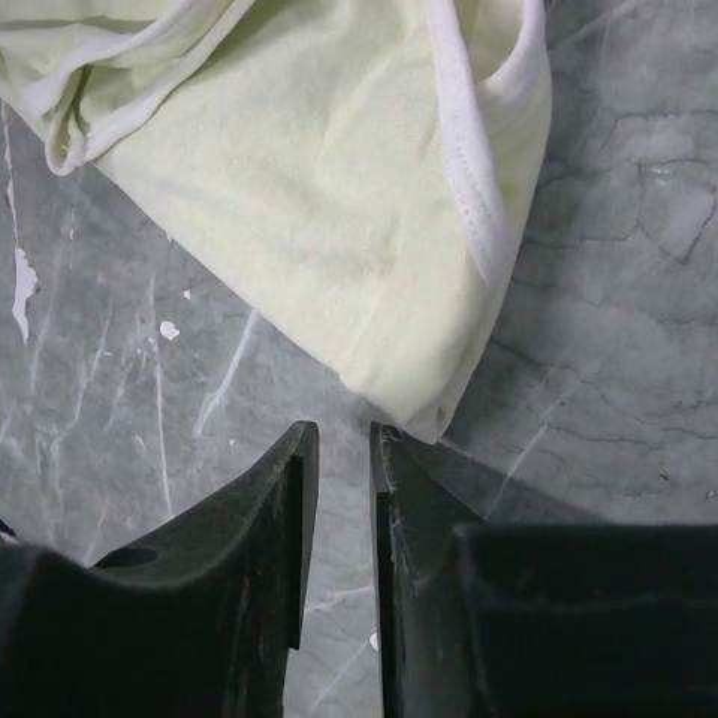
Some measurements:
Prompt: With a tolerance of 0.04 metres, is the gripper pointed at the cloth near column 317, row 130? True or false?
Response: False

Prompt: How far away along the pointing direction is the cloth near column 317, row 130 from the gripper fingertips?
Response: About 4.1 centimetres.

